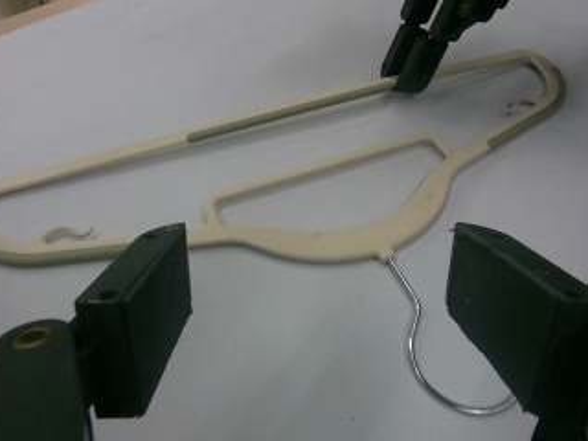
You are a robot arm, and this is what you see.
Query: Is pixel (261, 392) nearer than 20 centimetres to the camera or not? Reply YES or NO.
Result: YES.
Query: Which of the two, pixel (162, 111) or pixel (68, 287), is further from the camera? Reply in plain English.
Result: For pixel (162, 111) versus pixel (68, 287), the deeper object is pixel (162, 111).
Query: Along the viewing direction, how far away is pixel (208, 254)? Round it. Reply in plain English.
Result: Pixel (208, 254) has a depth from the camera of 21 centimetres.
Query: What's the camera's distance to the hook at (414, 359)? Round it. Reply in plain English.
Result: The z-distance from the camera to the hook at (414, 359) is 17 centimetres.
Query: Distance of pixel (566, 256) from camera < 40 centimetres? Reply YES or NO.
Result: YES.
Query: Depth estimate for pixel (285, 280), please. Round it. Reply in plain English.
Result: Seen from the camera, pixel (285, 280) lies at a depth of 20 centimetres.
Query: What depth does the camera see pixel (225, 237) at? Round it. Reply in plain English.
Result: Pixel (225, 237) lies at roughly 21 centimetres from the camera.
